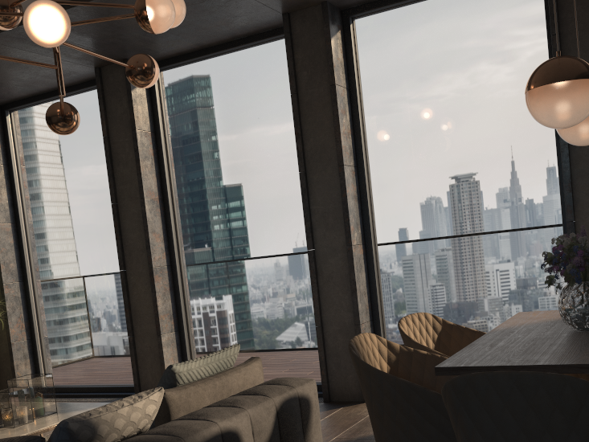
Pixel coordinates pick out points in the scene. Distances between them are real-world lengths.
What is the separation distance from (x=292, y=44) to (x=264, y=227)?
1477mm

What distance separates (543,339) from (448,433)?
1.70 feet

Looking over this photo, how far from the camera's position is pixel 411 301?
5438mm

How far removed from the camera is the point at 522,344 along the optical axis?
254cm

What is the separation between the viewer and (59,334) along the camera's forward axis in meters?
7.19

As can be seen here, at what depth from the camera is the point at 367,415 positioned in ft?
16.0

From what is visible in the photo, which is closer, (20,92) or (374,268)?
(374,268)

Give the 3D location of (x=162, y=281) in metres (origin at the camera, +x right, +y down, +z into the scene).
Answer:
(-1.18, 0.54, 6.33)

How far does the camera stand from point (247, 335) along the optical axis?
614 cm

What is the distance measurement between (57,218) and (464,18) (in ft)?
14.1

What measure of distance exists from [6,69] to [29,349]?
2806 millimetres

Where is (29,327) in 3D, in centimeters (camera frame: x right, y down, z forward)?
(-275, 110, 733)

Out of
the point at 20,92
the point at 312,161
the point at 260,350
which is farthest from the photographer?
the point at 20,92

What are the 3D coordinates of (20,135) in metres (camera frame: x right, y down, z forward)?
(-2.77, -0.85, 7.37)

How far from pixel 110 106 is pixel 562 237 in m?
4.70

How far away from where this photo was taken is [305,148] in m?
5.55

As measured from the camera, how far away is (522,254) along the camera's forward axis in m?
5.05

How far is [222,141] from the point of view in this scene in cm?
623

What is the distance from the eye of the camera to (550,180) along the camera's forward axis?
4.96m

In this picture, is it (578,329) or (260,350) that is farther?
(260,350)

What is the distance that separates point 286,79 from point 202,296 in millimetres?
2020

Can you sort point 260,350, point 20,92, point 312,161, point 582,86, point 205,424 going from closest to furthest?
point 582,86 < point 205,424 < point 312,161 < point 260,350 < point 20,92
